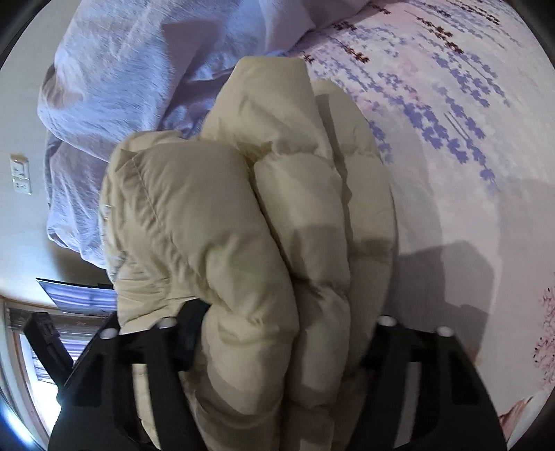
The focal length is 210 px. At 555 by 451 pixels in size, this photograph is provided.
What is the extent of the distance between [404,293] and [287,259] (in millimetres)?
79

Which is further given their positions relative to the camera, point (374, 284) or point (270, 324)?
point (374, 284)

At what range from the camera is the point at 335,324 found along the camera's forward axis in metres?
0.069

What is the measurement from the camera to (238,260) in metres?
0.067

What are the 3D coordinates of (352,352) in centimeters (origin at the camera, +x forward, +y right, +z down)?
(7.4, 3.2, 5.3)

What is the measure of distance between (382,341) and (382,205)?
0.199 ft

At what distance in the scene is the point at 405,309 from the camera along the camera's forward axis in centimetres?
10.0

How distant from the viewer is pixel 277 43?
0.560ft

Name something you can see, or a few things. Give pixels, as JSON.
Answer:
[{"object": "jacket", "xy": [242, 225]}]

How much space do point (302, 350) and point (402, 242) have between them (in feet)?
0.272

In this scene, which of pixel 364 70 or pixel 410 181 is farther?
pixel 364 70

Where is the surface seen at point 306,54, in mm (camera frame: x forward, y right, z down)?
(178, 33, -188)

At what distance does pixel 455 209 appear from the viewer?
0.088 meters

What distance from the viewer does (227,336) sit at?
6.6 cm

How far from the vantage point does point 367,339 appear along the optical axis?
0.075 metres

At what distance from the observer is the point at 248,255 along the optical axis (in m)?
0.068

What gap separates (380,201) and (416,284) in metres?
0.054

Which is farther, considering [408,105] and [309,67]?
[309,67]
